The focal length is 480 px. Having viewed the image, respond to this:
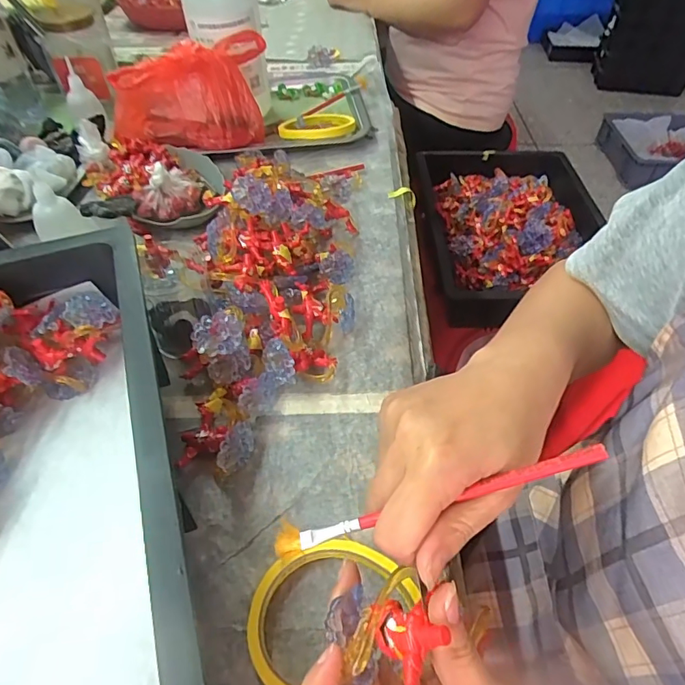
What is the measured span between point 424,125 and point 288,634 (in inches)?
39.33

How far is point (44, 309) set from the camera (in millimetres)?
384

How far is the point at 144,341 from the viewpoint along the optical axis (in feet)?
1.00

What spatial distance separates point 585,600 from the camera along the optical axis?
280 millimetres

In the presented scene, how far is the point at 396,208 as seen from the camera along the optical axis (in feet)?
1.79

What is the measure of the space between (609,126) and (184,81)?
5.949 feet

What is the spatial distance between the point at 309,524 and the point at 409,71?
3.287ft

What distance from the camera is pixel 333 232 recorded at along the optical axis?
0.52 meters

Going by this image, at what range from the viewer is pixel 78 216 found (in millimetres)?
473

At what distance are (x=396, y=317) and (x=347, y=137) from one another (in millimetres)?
298

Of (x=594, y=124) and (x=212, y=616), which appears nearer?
(x=212, y=616)

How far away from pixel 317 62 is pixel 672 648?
0.85 m

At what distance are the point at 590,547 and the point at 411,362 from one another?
18.5 centimetres

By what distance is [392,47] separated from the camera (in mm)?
1007

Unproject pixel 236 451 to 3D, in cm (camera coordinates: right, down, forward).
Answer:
(-7.3, 7.6, 33.5)

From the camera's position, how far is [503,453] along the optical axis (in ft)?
0.70

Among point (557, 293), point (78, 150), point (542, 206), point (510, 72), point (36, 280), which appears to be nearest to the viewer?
point (557, 293)

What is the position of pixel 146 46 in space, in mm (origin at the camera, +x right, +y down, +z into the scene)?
(-360, -544, 890)

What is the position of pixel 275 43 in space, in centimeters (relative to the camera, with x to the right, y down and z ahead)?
(-13.3, -58.9, 95.4)

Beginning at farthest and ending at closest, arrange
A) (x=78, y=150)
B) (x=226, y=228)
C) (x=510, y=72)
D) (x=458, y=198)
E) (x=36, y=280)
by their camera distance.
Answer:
1. (x=510, y=72)
2. (x=458, y=198)
3. (x=78, y=150)
4. (x=226, y=228)
5. (x=36, y=280)

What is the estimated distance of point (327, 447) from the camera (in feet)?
1.16

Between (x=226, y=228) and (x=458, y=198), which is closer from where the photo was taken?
(x=226, y=228)

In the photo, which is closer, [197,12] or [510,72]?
[197,12]
